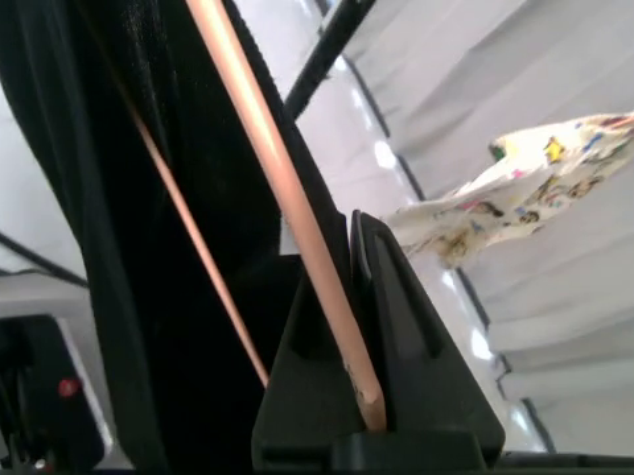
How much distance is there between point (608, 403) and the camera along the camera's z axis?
4.095ft

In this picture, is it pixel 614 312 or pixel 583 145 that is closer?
pixel 583 145

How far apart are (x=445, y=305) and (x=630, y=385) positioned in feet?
1.847

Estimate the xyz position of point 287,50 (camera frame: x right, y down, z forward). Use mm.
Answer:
(-114, -721, 1642)

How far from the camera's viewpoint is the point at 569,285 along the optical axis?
4.197 ft

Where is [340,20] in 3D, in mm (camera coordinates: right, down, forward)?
(37, -350, 684)

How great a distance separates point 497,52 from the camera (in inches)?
50.45

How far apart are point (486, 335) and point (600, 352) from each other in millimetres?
364

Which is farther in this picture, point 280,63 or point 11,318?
point 280,63

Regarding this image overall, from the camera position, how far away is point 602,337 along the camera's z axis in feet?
3.963

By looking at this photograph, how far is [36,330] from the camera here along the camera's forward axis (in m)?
0.731

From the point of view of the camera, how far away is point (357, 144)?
1.617m

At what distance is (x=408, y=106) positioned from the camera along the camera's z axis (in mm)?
1573

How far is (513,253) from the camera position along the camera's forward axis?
1431 millimetres

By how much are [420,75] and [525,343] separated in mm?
983

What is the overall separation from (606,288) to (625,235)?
15.7 cm

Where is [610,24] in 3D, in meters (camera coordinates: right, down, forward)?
(0.732, -0.532, 1.055)

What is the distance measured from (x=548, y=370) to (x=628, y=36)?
96.3cm

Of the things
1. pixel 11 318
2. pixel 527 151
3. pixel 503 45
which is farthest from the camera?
pixel 503 45

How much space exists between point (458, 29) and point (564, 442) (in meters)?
1.396

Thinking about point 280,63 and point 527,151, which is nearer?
point 527,151

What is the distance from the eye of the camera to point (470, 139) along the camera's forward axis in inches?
57.20

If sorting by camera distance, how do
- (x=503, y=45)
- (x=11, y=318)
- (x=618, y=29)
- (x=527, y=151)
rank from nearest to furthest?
(x=527, y=151)
(x=11, y=318)
(x=618, y=29)
(x=503, y=45)
